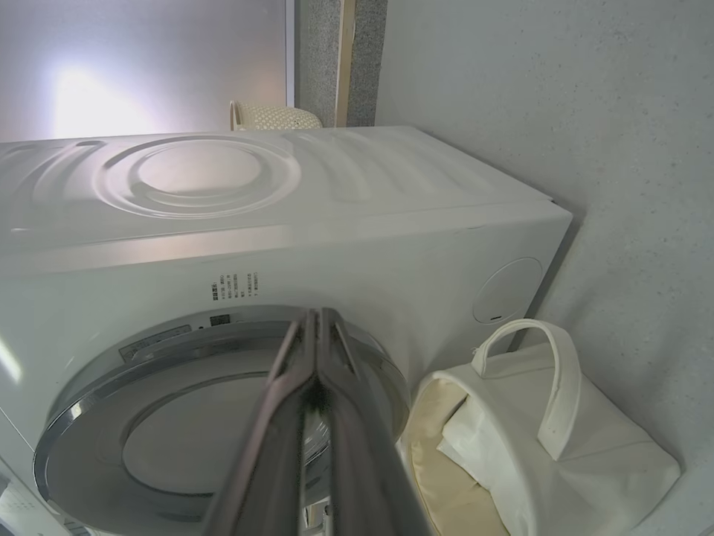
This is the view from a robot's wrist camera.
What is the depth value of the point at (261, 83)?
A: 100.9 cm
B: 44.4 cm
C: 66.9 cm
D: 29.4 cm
A
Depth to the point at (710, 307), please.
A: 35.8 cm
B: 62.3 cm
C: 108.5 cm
A
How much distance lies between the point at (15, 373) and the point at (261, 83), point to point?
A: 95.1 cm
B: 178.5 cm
A
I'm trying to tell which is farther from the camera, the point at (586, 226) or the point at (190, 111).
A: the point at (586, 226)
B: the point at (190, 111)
B
